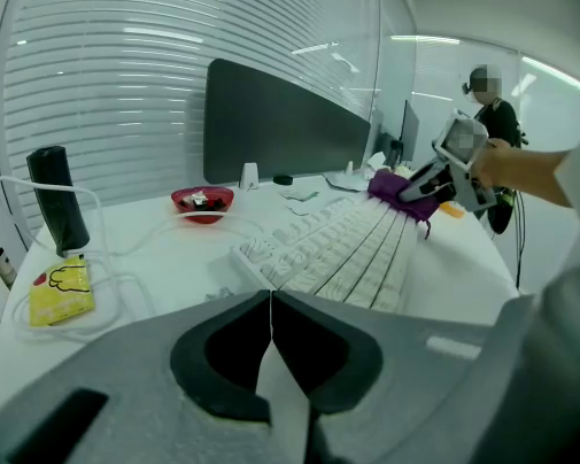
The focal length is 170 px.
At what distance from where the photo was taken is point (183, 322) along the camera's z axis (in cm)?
6.3

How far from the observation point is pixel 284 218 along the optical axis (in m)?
0.29

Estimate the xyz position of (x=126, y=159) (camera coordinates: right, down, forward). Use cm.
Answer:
(-29.0, -12.3, 21.3)

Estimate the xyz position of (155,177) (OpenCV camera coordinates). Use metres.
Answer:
(-0.261, -0.101, 0.268)

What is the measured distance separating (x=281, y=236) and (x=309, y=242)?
2.6 centimetres

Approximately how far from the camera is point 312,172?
21.97 inches

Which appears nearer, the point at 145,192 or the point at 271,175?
the point at 145,192

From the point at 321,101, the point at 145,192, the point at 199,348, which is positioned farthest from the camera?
the point at 321,101

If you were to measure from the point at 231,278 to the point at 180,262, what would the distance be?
0.06 m

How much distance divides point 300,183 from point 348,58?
0.58 m

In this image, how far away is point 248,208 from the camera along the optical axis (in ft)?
0.98

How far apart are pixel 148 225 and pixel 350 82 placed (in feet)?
2.74

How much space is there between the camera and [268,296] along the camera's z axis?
4.13 inches

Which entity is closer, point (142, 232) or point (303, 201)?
point (142, 232)

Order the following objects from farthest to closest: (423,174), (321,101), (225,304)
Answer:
(321,101)
(423,174)
(225,304)

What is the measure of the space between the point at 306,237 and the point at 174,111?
0.33 meters

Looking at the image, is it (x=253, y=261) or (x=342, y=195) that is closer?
(x=253, y=261)

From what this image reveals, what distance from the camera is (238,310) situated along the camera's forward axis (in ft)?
0.27

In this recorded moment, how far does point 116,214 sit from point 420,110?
2.38 m

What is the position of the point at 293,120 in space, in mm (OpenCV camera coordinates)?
(14, -281, 382)

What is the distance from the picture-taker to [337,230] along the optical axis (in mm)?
192

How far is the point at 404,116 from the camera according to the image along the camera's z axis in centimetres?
80.3

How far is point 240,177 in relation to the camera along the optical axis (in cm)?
35.9
